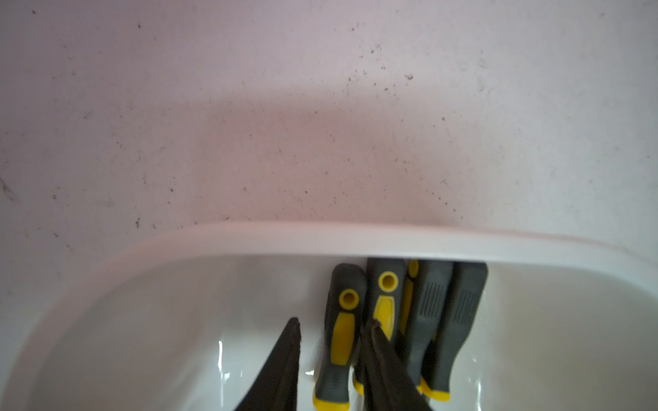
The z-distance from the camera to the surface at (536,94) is 11.2 centimeters.
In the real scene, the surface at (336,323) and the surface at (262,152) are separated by 7.9 centimeters, point to point.
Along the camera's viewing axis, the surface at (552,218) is 11.4 centimeters out.
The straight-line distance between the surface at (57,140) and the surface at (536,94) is 23.0 centimeters.
